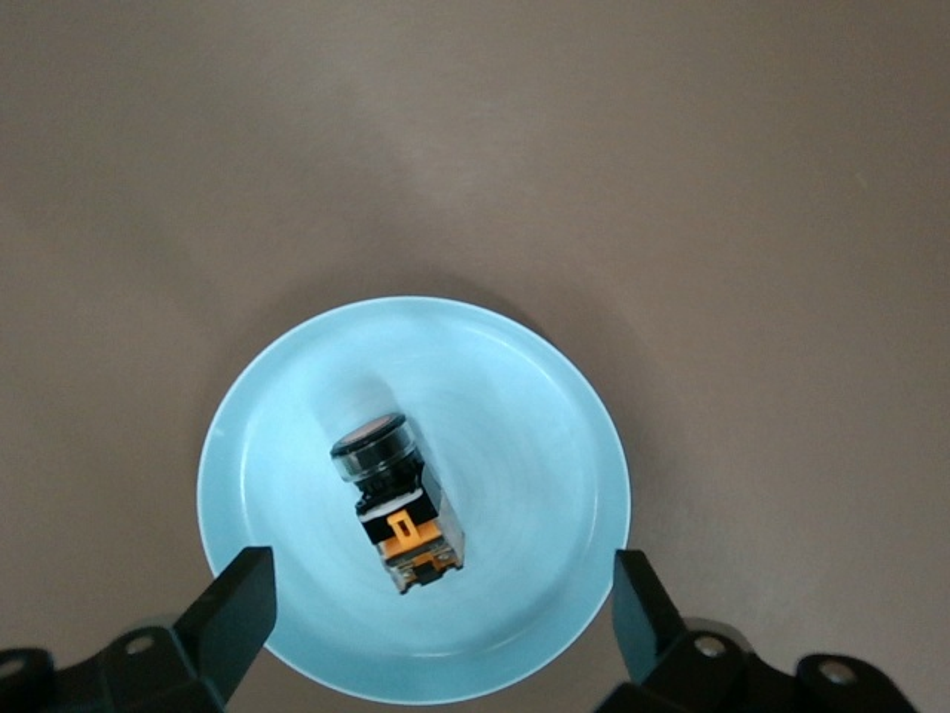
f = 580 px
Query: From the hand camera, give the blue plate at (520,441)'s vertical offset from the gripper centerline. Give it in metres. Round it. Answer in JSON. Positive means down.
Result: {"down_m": -0.02}
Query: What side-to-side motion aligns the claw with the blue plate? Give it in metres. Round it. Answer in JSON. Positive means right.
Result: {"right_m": 0.03}
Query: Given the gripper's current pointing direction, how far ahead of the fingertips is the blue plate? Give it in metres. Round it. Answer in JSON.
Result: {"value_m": 0.10}
